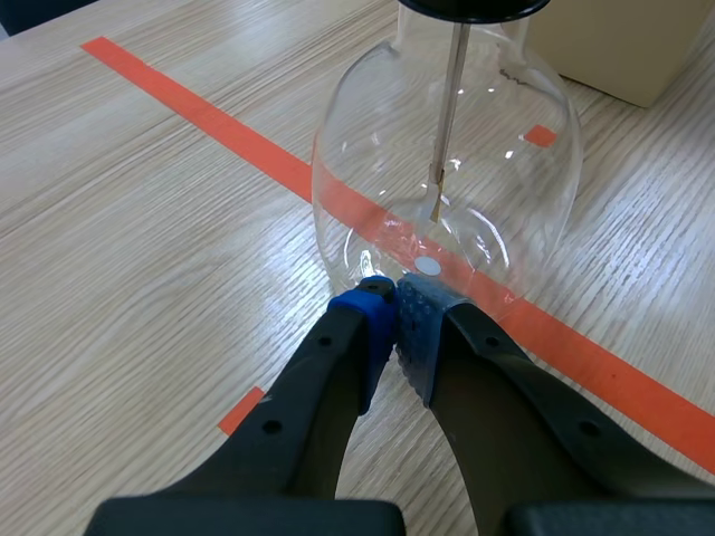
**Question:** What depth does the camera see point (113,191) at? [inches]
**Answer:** Roughly 9.4in from the viewpoint.

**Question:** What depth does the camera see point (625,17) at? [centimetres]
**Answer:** Point (625,17) sits about 23.5cm away.

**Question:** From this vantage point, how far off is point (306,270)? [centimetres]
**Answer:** Somewhere near 20.1cm.

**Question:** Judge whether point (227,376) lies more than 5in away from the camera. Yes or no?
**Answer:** yes

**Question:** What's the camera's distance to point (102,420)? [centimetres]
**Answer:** About 16.6cm.

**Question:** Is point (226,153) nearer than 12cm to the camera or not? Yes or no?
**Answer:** no

